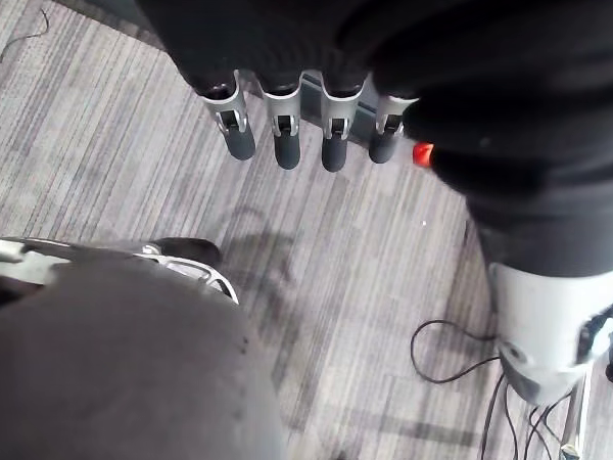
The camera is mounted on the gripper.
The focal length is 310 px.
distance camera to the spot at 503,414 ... 28.5 in
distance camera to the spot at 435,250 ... 27.7 in
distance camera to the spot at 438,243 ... 27.8 in
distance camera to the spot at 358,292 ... 25.7 in
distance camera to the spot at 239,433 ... 4.5 in
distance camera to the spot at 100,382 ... 3.9 in
